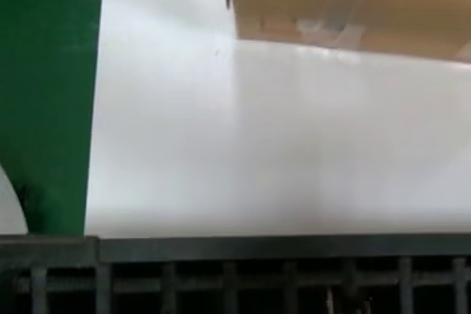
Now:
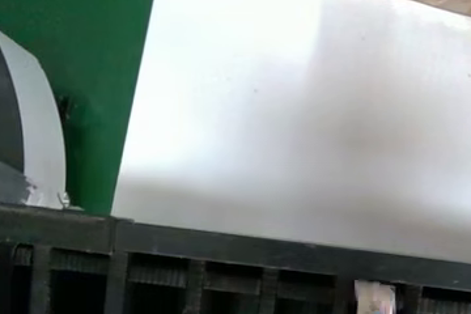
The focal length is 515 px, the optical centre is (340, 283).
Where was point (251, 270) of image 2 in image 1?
[213, 266]
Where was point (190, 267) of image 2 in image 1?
[162, 273]
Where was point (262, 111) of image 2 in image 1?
[205, 152]
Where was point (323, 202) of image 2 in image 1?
[268, 218]
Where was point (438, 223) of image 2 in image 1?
[368, 221]
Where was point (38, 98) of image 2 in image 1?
out of view
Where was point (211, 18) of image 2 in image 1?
[151, 84]
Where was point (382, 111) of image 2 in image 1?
[305, 137]
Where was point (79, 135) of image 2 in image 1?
[40, 219]
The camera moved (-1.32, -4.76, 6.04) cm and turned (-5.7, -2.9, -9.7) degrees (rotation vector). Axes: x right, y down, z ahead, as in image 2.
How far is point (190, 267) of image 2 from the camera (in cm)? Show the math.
Match in image 1: (162, 273)
Lens distortion: small
Corrected for the turn = (162, 273) rotated by (5.7, 2.9, 9.7) degrees = (198, 195)
Shift in y = 195 - 267 = -72 px
Pixels from centre = 195 - 283 = -88 px
Depth = (focal length · move down - pixels from centre · move ahead) / shift = (515 · (-4.76) - (-88) · 6.04) / (-72) = (-2451.4 - (-531.52)) / (-72) = -1919.88 / (-72) = 26.7 cm
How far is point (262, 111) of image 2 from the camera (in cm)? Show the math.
Match in image 1: (205, 152)
Lens distortion: small
Corrected for the turn = (205, 152) rotated by (5.7, 2.9, 9.7) degrees = (257, 78)
Shift in y = 78 - 111 = -33 px
Pixels from centre = 78 - 283 = -205 px
Depth = (focal length · move down - pixels from centre · move ahead) / shift = (515 · (-4.76) - (-205) · 6.04) / (-33) = (-2451.4 - (-1238.2)) / (-33) = -1213.2 / (-33) = 36.8 cm
